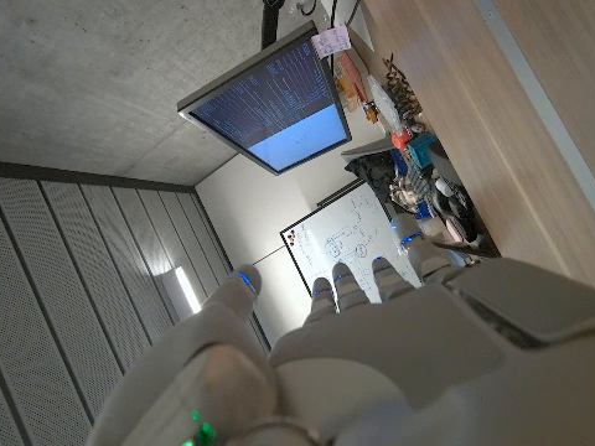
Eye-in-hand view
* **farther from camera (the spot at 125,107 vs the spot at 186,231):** The spot at 186,231.
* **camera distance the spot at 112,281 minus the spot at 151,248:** -0.36 m.
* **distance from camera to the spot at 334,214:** 2.05 m.
